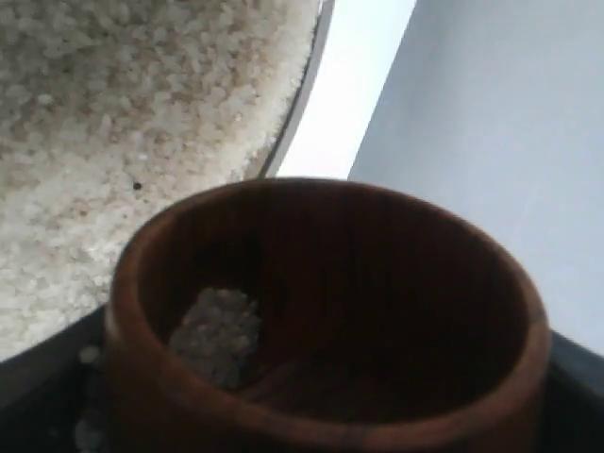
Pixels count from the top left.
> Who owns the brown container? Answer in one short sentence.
I can't tell from the photo who owns it.
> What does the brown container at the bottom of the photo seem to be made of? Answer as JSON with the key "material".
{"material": "wood"}
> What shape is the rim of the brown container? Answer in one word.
Oval
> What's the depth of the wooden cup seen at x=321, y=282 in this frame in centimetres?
12.1 cm
